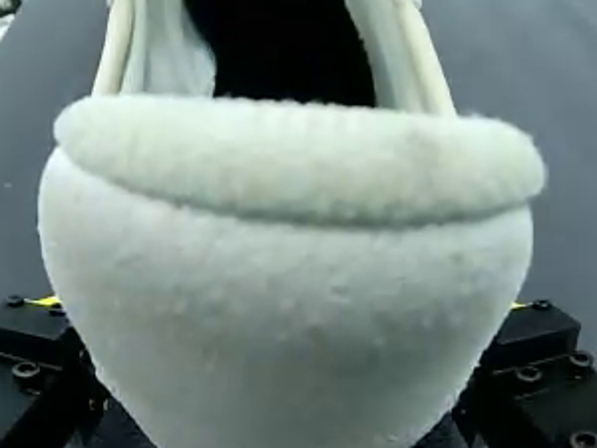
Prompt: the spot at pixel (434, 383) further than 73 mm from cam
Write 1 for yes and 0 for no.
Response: 0

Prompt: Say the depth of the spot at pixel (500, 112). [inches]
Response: 7.2

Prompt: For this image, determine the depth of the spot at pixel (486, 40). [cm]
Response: 21.3

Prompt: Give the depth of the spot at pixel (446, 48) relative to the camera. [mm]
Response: 207

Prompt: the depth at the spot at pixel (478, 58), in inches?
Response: 8.0

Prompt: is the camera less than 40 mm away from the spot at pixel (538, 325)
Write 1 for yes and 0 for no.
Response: 0

